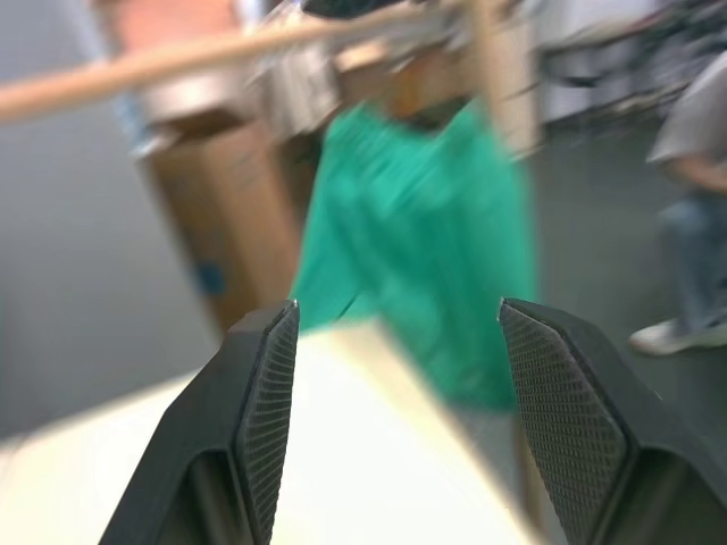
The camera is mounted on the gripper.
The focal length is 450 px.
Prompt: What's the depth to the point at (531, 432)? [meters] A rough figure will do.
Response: I'd say 0.09 m.

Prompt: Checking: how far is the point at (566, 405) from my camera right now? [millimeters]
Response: I'd estimate 74 mm.

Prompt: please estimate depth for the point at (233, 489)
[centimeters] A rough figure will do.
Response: About 6 cm from the camera.

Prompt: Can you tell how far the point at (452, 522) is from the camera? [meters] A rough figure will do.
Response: Close to 0.26 m.

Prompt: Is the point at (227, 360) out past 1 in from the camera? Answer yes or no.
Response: Yes.

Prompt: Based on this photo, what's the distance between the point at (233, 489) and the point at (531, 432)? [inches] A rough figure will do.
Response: Approximately 2 in.

